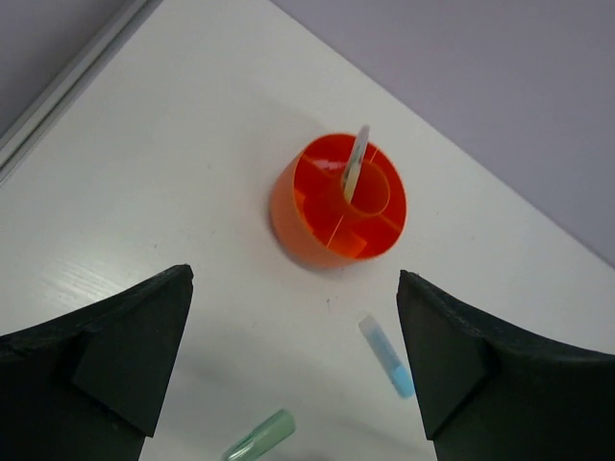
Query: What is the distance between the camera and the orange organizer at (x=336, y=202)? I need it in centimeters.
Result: about 39.6 cm
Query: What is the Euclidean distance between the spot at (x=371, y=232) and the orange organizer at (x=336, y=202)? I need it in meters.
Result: about 0.088 m
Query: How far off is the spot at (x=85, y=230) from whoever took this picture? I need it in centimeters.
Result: about 38.1 cm
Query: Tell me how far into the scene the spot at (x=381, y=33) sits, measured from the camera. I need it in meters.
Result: about 0.534 m
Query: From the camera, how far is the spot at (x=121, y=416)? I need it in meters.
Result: about 0.096 m
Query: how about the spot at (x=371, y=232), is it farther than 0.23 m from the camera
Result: yes
